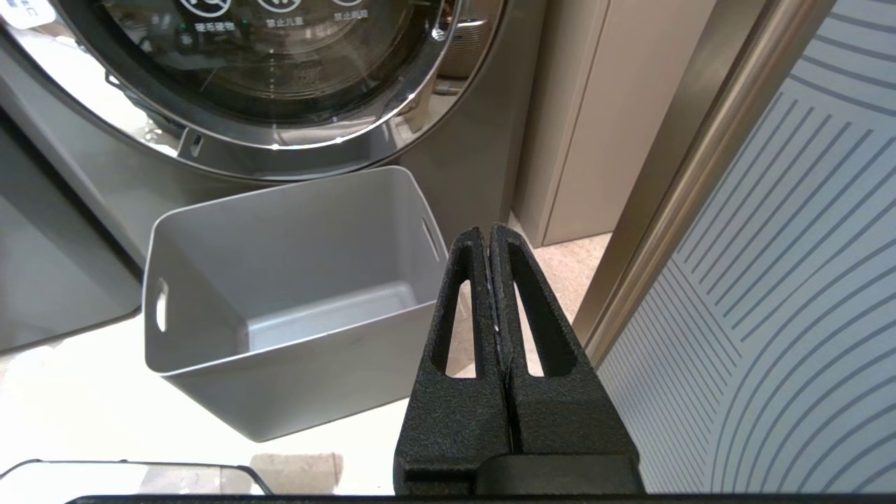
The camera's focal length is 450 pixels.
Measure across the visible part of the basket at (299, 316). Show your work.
Actual size ≈ 36.3 cm
Endpoints: (269, 189), (324, 423)
Size in pixels = √((324 - 269)² + (423 - 189)²) = 240 px
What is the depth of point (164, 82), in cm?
50.9
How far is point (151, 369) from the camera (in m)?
0.473
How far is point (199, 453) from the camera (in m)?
0.693
